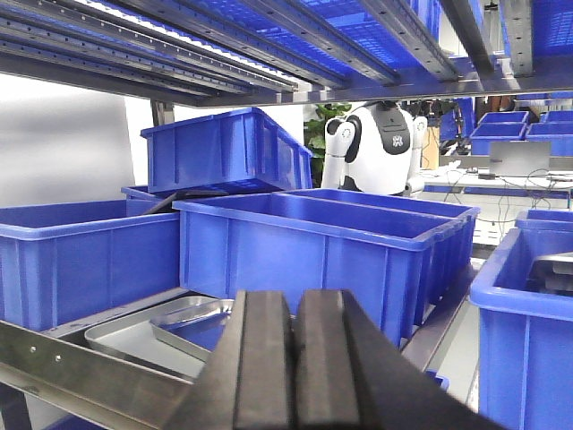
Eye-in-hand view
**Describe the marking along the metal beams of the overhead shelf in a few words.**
rows of small holes

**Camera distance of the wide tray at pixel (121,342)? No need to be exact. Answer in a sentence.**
That's 65 centimeters.

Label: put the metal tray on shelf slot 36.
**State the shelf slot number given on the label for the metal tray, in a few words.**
slot 36

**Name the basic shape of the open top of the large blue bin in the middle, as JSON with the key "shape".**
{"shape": "rectangle"}

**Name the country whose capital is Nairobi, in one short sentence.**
Nairobi is the capital of Kenya.

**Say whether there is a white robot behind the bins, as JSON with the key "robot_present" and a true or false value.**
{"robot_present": true}

